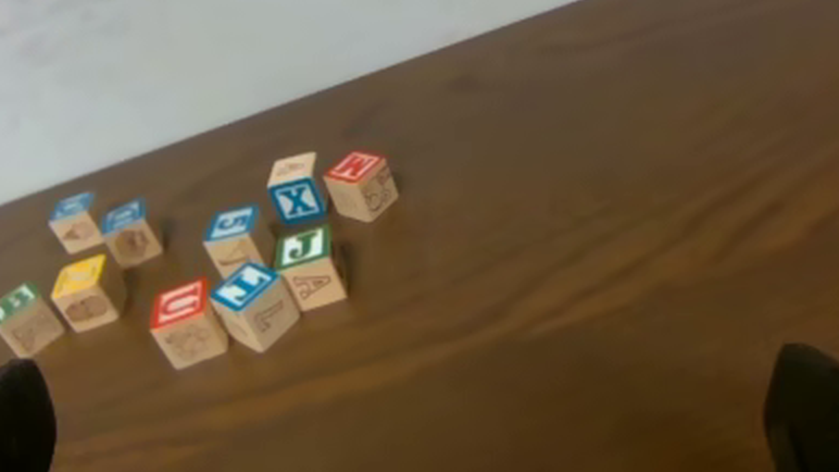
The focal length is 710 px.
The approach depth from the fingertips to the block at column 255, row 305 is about 22.0 centimeters.
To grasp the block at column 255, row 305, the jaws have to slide left.
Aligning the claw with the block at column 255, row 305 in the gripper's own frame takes 7.2 centimeters left and 14.0 centimeters down.
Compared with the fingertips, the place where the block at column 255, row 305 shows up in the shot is higher.
